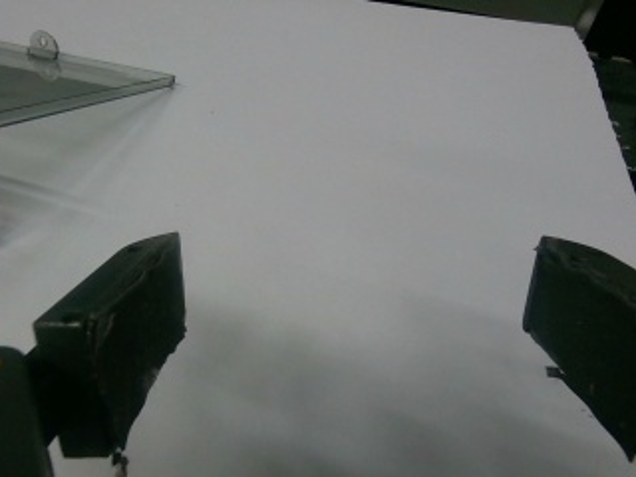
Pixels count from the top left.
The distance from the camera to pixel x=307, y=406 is 12.6 centimetres.
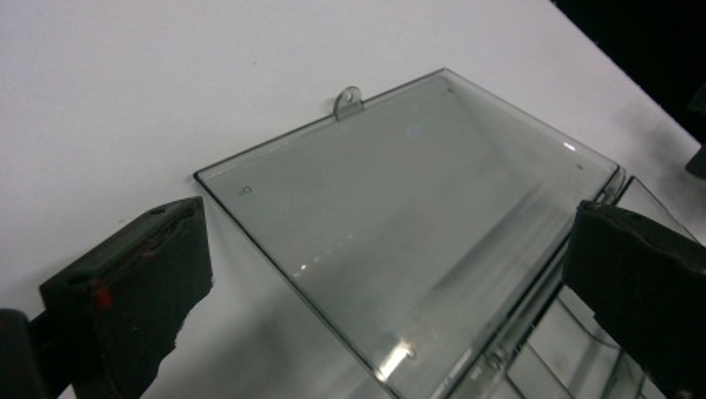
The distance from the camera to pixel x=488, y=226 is 20.1 centimetres.
